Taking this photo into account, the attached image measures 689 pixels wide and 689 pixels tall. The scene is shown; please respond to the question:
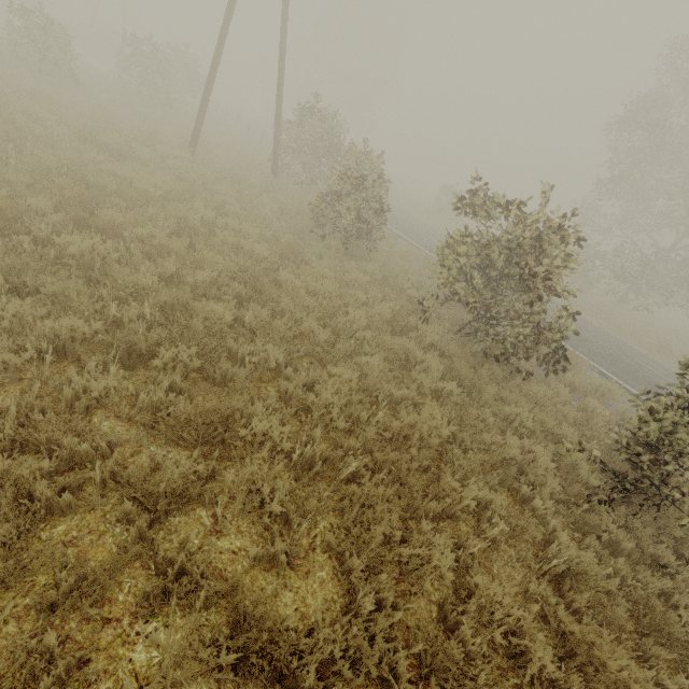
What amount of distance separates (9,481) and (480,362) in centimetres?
748

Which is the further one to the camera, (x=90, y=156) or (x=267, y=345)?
(x=90, y=156)

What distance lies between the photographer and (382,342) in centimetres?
613

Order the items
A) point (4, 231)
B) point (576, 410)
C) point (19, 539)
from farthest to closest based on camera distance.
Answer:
point (576, 410) > point (4, 231) > point (19, 539)

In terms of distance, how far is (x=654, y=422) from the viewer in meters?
4.31

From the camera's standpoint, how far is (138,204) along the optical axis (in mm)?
7496

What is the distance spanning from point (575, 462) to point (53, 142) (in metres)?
13.8

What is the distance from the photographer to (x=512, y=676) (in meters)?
3.00

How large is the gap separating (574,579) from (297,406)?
380 centimetres

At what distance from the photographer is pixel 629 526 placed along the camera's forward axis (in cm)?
465

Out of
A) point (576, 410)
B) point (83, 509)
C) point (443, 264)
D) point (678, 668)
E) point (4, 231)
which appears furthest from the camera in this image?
point (576, 410)

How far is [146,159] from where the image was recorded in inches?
429

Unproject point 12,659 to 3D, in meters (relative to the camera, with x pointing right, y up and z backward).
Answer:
(-1.96, -1.86, -2.03)

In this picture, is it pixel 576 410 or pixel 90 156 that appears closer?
pixel 576 410

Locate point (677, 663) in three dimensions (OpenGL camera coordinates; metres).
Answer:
(3.51, -3.36, -3.63)

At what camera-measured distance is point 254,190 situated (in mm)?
12289

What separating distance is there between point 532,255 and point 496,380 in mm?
2646

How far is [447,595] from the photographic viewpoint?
10.2 feet

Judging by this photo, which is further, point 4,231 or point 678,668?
point 4,231

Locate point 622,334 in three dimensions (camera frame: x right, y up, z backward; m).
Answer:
(13.88, 0.51, -17.19)

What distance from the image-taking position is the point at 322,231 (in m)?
11.8
